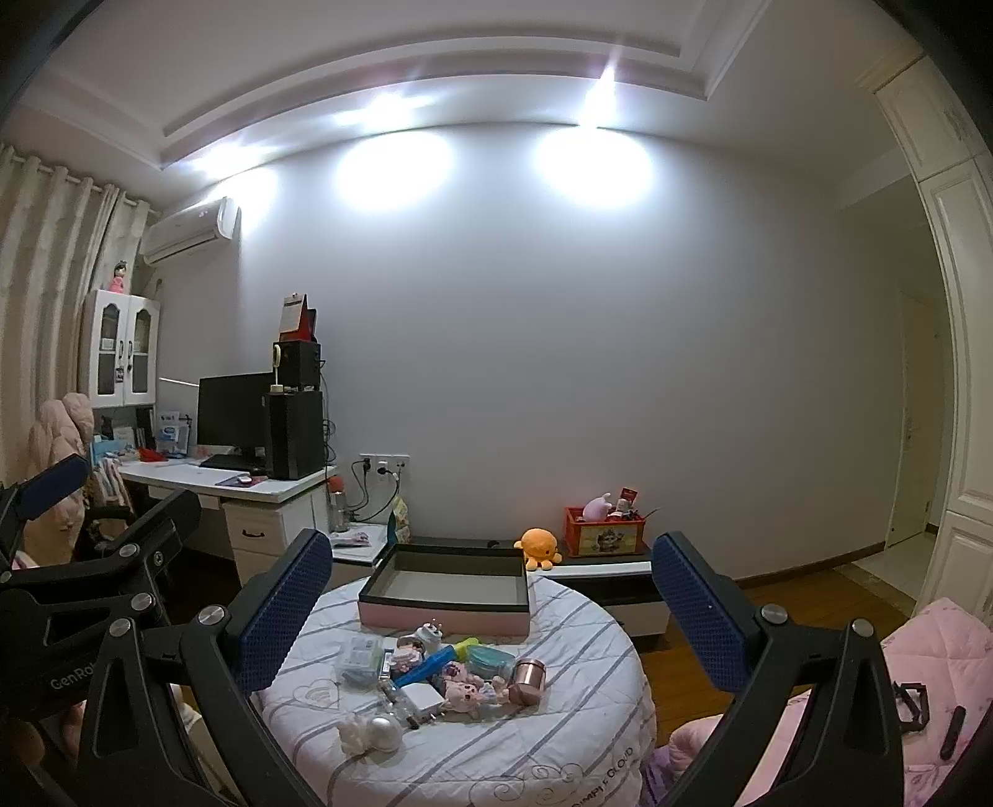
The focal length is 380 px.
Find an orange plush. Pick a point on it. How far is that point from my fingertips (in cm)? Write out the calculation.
Where the fingertips would meet: pixel (491, 531), depth ≈ 12.9 cm
Orange plush: pixel (539, 544), depth ≈ 143.9 cm
Forward = object depth − fingertip depth = 143.9 − 12.9 = 131.0 cm
Right of the fingertips ≈ 19.8 cm
Down from the fingertips ≈ 42.8 cm
Total distance = √(forward² + right² + down²) = √(131.0² + 19.8² + 42.8²) = 139.2 cm
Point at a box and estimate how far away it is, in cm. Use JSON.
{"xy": [473, 592], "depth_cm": 68.3}
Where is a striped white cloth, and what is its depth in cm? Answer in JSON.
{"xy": [581, 746], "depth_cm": 30.3}
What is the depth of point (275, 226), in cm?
168.6
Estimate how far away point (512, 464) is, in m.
1.72
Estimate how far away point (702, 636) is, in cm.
8.3
